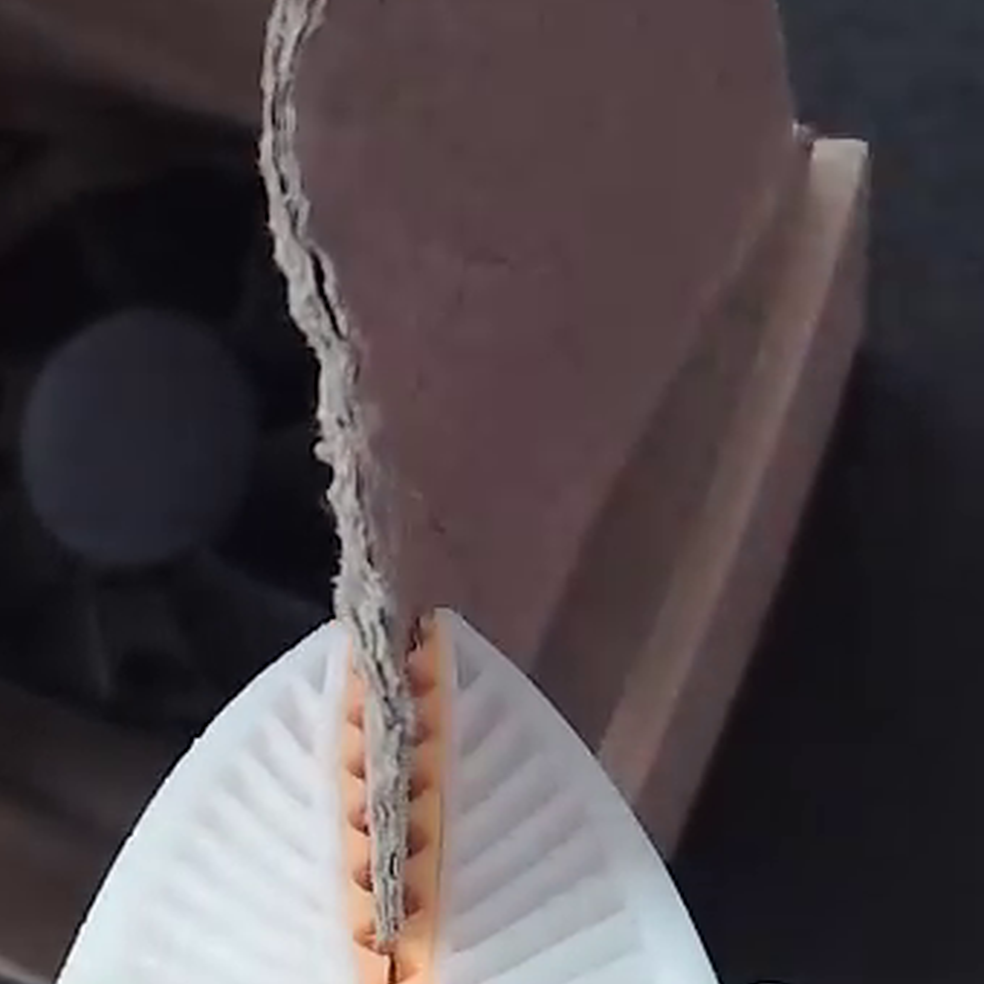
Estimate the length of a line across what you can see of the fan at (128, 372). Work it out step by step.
True size ~ 9.5 cm
Opposite edges: (124, 718), (131, 183)
Apparent size = sqrt((131 - 124)**2 + (718 - 183)**2) = 535 px
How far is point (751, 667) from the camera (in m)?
0.248
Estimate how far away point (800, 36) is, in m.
0.270
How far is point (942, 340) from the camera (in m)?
0.251
